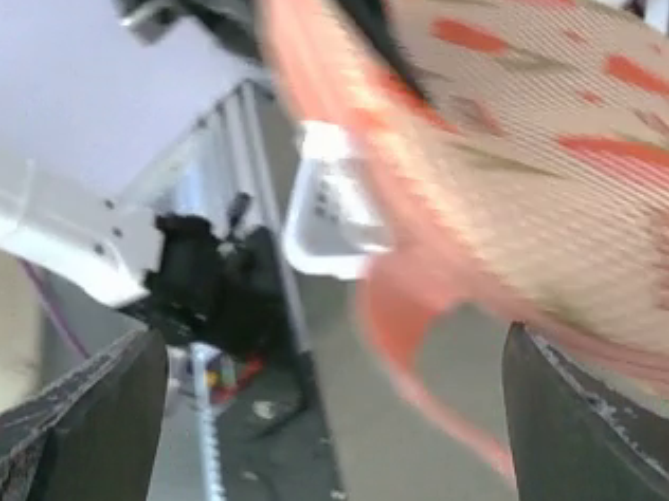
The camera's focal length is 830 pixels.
further back: the spot at pixel <43, 432> or the spot at pixel <401, 466>:
the spot at pixel <401, 466>
further back: the spot at pixel <496, 172> or the spot at pixel <651, 47>:
the spot at pixel <651, 47>
further back: the spot at pixel <43, 89> or the spot at pixel <11, 493>:
the spot at pixel <43, 89>
the spot at pixel <631, 286> depth (from camera):
14.5 centimetres
the spot at pixel <401, 466> ↔ the spot at pixel <631, 286> distance:
45.9 centimetres
3D distance between the spot at pixel <11, 493> and the spot at pixel <496, 172>:
9.6 centimetres
3D distance between the spot at pixel <43, 432> and the spot at pixel <651, 47>:
21.9 centimetres
